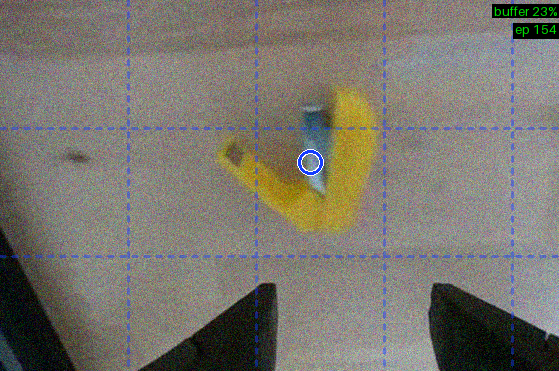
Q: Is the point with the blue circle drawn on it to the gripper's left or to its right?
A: Left
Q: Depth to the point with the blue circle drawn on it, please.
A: 0.121 m
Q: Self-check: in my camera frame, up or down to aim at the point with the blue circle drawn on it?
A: Up
